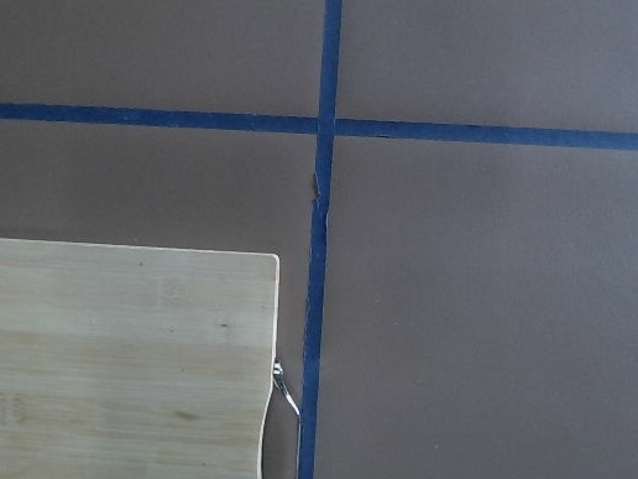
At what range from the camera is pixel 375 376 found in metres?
0.353

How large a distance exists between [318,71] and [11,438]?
292 millimetres

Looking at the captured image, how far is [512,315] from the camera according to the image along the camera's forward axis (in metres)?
0.353

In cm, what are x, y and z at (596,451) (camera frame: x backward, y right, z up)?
(-35.1, 17.2, -13.1)

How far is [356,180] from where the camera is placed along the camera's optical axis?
35.4 cm

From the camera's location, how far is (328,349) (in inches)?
13.93

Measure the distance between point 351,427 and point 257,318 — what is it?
9.1cm

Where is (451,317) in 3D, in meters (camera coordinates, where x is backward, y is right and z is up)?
(-0.353, 0.082, -0.048)

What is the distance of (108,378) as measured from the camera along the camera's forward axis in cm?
34.2

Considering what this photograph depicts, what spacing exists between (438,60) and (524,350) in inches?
7.34

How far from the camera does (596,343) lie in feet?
1.154

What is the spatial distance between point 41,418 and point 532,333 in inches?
11.98

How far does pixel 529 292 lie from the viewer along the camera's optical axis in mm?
353

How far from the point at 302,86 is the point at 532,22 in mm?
145

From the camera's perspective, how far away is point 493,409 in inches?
13.88

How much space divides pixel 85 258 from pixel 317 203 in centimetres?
14.4

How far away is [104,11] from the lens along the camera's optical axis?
1.173 feet

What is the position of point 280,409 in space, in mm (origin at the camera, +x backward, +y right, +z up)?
(-353, -24, -105)
